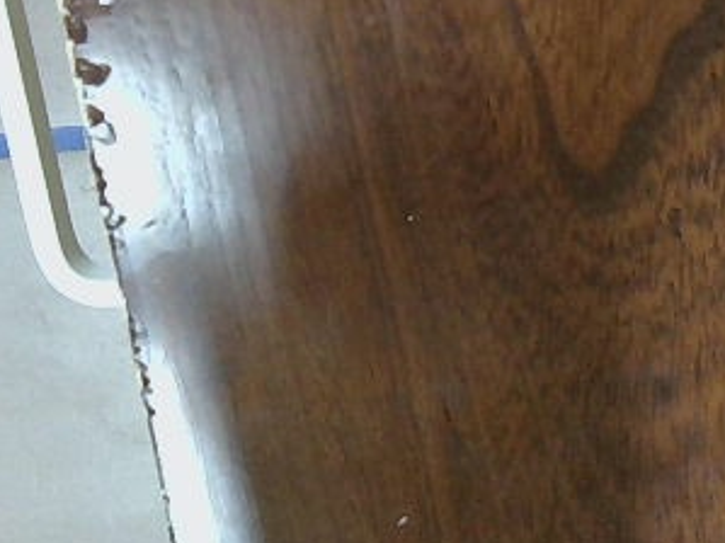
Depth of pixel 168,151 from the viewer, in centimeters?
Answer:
It's about 22.2cm away.
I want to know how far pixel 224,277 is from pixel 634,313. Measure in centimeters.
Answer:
The distance is about 8.3cm.
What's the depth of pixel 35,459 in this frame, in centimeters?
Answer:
Roughly 48.4cm.
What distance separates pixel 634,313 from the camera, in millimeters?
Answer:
Approximately 229mm.
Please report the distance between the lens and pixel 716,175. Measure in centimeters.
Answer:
Depth: 22.0cm.
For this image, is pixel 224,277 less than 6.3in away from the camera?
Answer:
no
